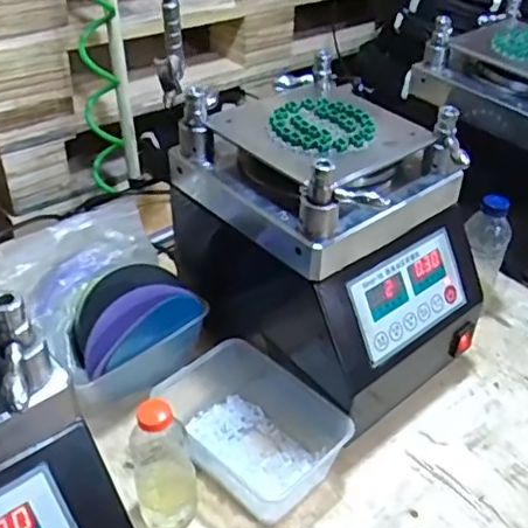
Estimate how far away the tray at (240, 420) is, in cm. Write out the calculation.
Endpoints: (185, 366), (317, 486)
Real size: about 17.5 cm
Apparent size = sqrt((317 - 185)^2 + (486 - 366)^2) = 178 px
Focal length: about 660 px
Distance = focal length * real size / apparent size = 660 * 17.5 / 178 = 64.9 cm
